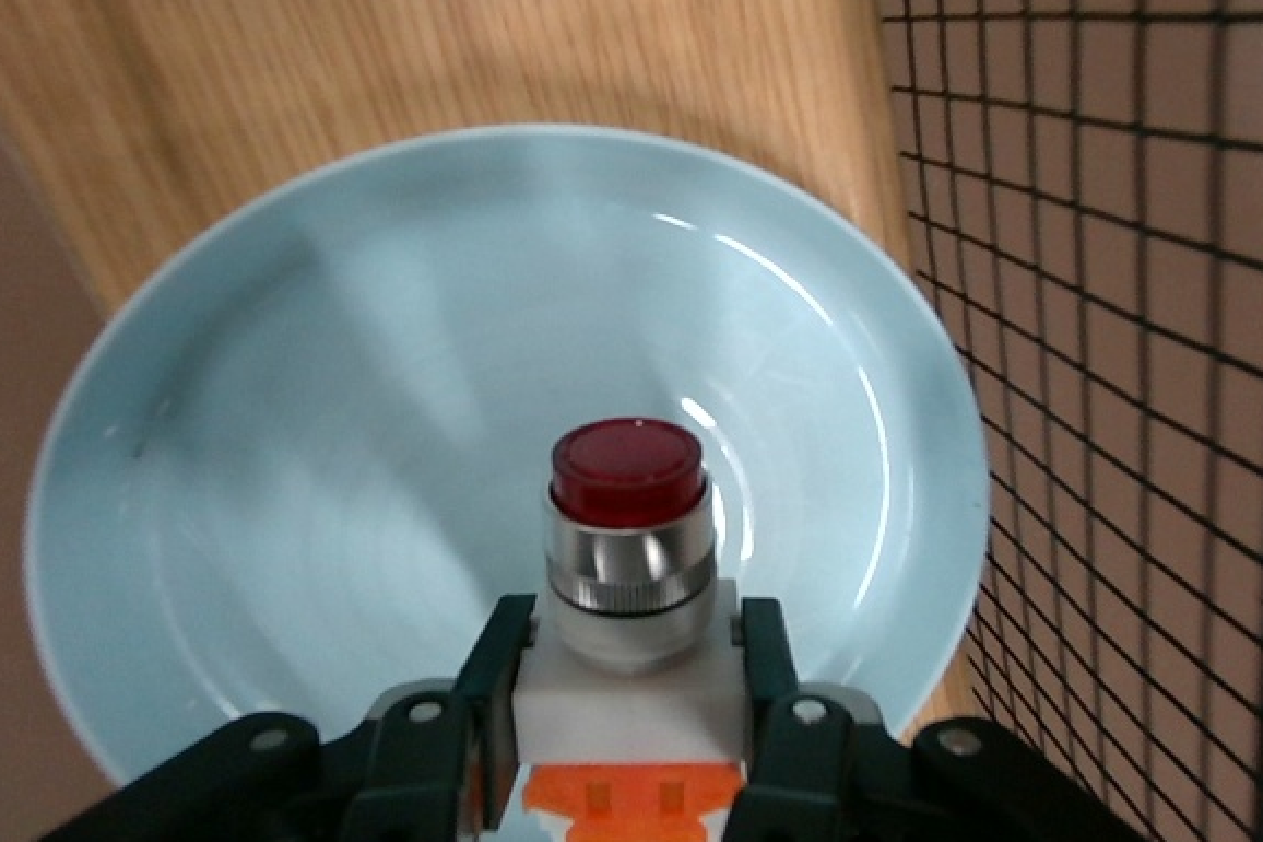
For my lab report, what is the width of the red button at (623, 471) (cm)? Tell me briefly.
roughly 2.2 cm
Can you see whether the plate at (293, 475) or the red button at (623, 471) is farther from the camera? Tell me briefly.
The plate lies farther out.
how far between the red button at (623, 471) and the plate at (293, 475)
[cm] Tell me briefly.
Straight line: 8.2 cm.
